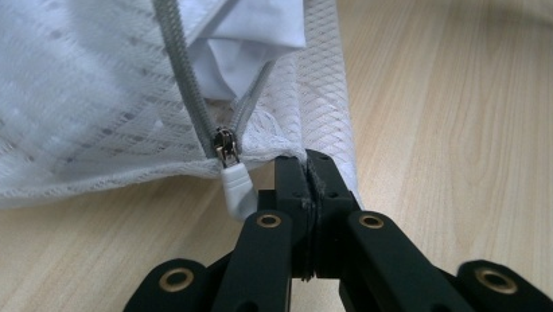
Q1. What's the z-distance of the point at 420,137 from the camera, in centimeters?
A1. 16.5 centimeters

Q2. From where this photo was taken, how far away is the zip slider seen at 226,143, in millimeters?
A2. 80 millimeters

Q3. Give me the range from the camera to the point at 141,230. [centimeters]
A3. 11.5 centimeters

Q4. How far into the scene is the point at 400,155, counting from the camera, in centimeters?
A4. 15.6 centimeters

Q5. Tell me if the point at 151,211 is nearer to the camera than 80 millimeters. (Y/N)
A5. N

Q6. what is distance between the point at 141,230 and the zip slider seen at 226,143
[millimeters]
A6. 62 millimeters

